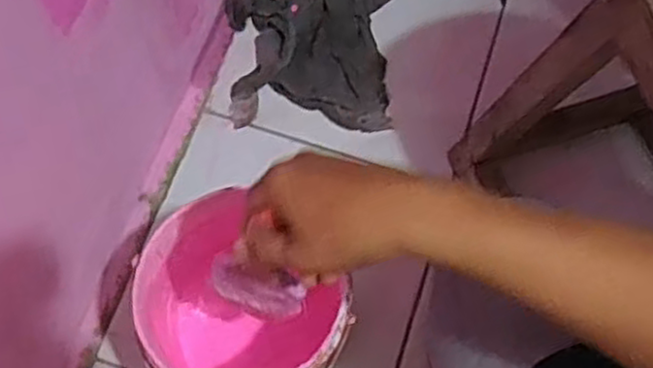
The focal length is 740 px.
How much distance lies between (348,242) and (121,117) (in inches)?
14.56

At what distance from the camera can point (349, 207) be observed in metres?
0.399

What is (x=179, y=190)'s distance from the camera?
2.718 ft

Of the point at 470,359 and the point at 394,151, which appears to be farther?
the point at 394,151

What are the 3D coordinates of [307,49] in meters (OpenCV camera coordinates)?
(-0.025, -0.159, 0.866)

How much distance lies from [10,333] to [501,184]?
505 millimetres

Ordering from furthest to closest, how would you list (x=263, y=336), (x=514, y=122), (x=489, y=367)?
(x=263, y=336)
(x=514, y=122)
(x=489, y=367)

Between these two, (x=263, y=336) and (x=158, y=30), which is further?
(x=263, y=336)

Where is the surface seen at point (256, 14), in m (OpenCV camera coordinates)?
(-0.085, -0.203, 0.874)

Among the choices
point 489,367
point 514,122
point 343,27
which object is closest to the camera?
point 489,367

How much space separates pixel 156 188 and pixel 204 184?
0.053m

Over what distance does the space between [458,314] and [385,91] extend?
1.350ft

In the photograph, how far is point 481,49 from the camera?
0.882 meters

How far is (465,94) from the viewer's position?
2.881ft

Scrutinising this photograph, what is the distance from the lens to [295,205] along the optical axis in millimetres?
417

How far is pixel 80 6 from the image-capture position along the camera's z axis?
20.69 inches

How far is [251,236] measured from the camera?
1.524 ft

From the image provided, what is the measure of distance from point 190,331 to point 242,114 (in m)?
0.255

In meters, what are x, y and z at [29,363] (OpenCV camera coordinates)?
(-0.273, 0.164, 0.665)

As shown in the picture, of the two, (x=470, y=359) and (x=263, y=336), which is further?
(x=263, y=336)

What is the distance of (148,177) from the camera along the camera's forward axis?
0.820 m

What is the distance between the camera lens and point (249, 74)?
0.863 meters

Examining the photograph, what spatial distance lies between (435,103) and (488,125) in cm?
16.0
